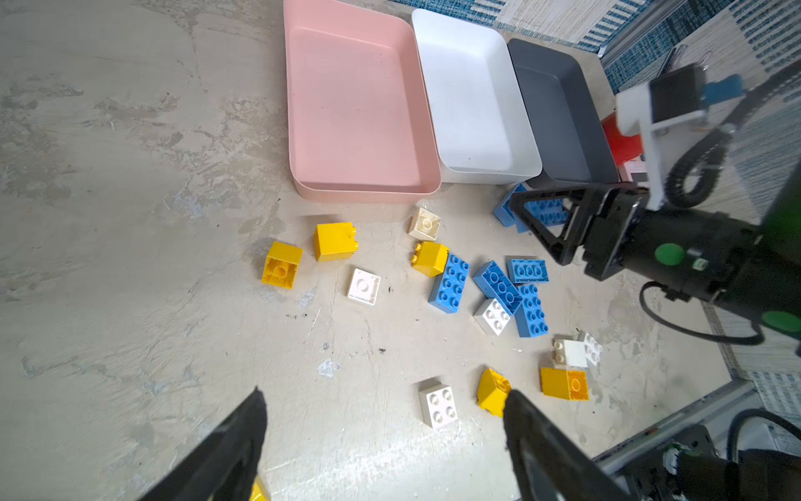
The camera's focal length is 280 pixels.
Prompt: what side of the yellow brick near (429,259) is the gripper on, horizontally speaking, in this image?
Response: left

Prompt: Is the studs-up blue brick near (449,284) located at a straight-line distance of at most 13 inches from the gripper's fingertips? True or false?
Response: true

